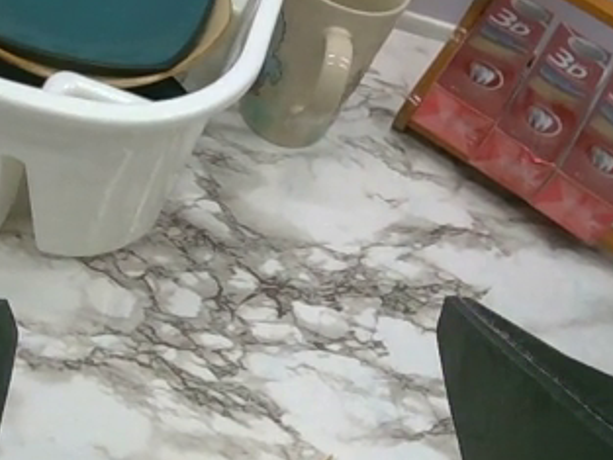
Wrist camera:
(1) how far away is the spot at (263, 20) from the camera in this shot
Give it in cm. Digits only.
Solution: 40.5
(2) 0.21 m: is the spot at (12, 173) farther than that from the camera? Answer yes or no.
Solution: yes
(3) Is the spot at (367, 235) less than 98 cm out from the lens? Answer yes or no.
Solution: yes
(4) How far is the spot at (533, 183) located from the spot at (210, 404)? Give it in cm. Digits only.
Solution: 30.0
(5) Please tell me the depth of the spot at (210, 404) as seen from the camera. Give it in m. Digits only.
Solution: 0.445
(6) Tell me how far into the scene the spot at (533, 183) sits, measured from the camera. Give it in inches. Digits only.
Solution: 23.1
